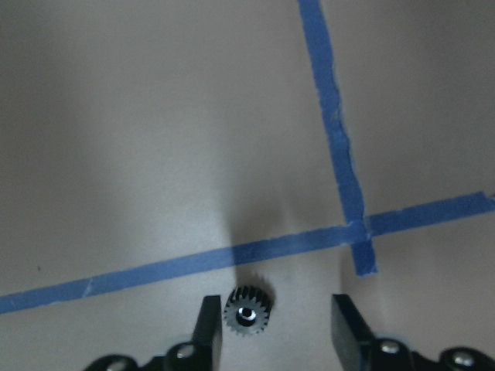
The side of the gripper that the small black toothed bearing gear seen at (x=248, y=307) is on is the left.
